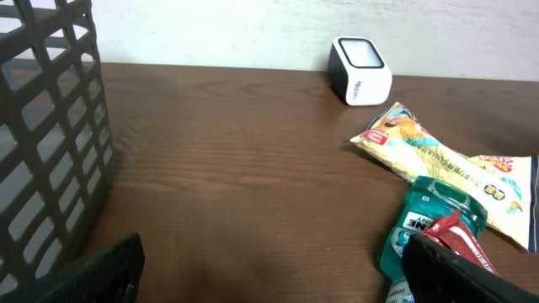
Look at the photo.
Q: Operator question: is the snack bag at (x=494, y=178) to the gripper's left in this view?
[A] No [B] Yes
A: A
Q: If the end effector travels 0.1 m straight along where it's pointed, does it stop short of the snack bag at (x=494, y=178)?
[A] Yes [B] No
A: A
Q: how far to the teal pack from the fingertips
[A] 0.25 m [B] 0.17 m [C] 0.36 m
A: A
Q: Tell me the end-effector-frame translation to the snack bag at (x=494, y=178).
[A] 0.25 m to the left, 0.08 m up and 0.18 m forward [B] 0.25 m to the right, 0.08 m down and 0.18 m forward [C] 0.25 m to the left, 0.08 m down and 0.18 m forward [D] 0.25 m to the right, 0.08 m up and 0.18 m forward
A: B
